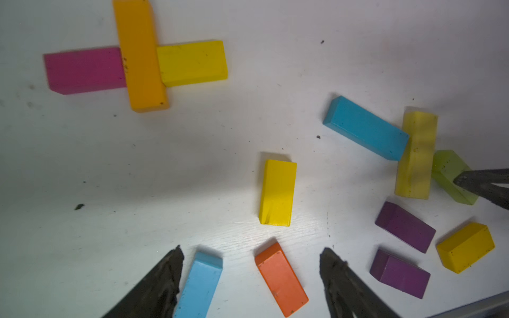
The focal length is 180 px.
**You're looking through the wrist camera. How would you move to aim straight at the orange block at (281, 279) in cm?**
2.9 cm to the right / 9.6 cm down

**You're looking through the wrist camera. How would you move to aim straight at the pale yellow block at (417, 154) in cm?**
18.2 cm to the right / 0.2 cm up

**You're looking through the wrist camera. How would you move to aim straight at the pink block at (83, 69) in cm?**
14.4 cm to the left / 8.1 cm up

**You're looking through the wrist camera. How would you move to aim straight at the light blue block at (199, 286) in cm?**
4.9 cm to the left / 9.0 cm down

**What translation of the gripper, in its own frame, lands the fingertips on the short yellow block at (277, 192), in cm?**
2.5 cm to the right / 2.1 cm down / 7.9 cm forward

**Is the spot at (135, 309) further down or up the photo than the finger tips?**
Down

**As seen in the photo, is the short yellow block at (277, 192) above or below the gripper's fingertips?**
Above

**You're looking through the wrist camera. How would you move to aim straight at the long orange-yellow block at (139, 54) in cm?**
9.9 cm to the left / 9.2 cm up

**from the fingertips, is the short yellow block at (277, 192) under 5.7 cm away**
No

